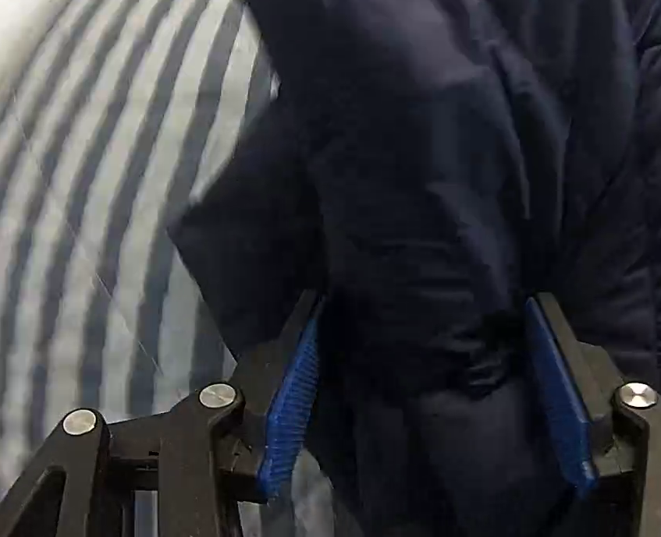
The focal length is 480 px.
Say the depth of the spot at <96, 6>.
21.3 cm
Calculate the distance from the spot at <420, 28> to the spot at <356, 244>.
5.2 cm
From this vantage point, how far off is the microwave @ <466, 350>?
not in the image
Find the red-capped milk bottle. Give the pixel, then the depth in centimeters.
not found
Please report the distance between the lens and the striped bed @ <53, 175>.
17.3 cm
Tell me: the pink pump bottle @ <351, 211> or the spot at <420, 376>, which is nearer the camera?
pink pump bottle not found
